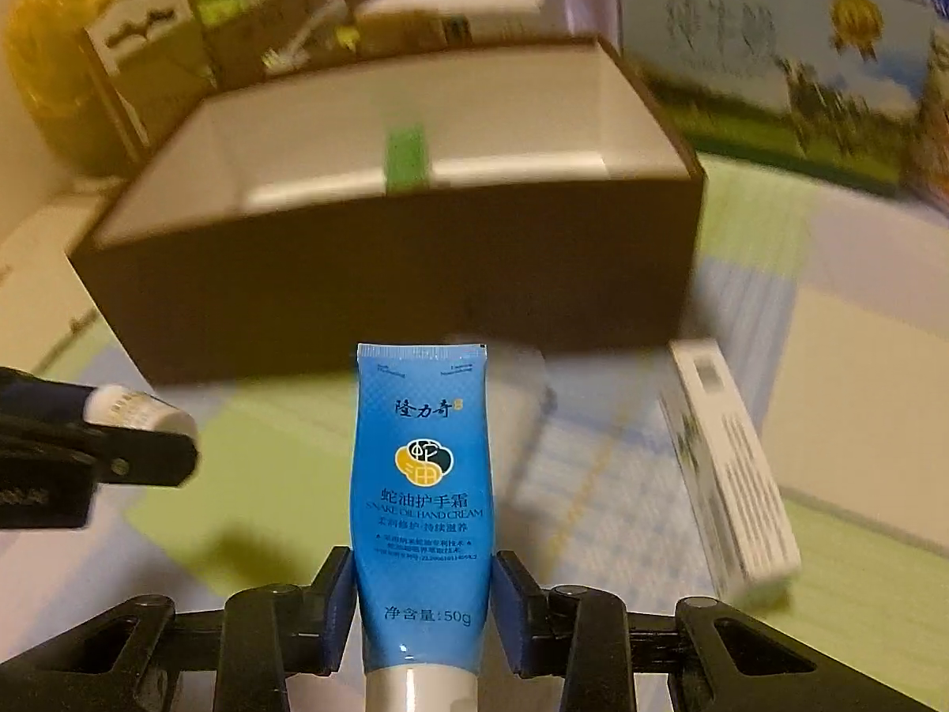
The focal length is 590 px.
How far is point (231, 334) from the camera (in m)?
0.330
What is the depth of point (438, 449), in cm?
16.1
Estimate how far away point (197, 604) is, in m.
0.271
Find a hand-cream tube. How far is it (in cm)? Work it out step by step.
Pixel: (423, 477)
Edge pixels: (352, 535), (493, 535)
Apparent size = 493 - 352 = 141 px
Actual size: about 3.5 cm
Distance = focal length * actual size / apparent size = 590 * 3.5 / 141 = 14.6 cm
